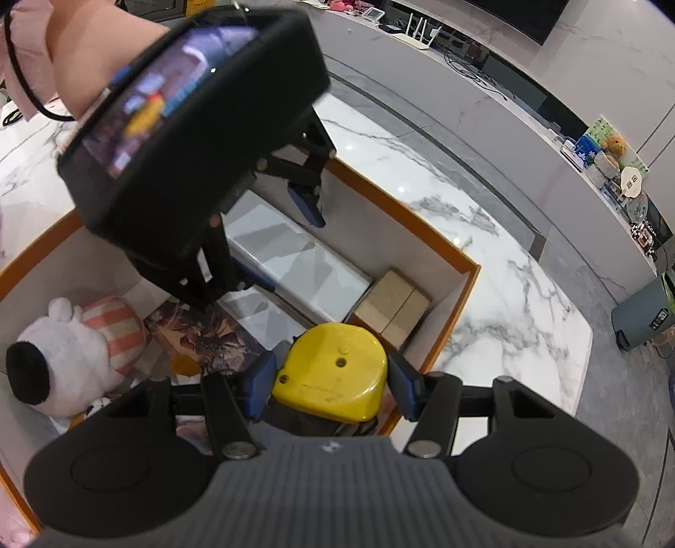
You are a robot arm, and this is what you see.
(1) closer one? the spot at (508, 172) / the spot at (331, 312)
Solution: spot at (331, 312)
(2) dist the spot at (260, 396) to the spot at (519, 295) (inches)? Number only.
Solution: 15.0
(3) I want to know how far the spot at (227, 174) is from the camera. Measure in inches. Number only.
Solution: 3.3
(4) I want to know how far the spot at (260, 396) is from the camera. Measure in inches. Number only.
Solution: 4.2
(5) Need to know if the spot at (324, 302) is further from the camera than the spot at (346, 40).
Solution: no
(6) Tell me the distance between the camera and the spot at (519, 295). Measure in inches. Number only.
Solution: 14.3
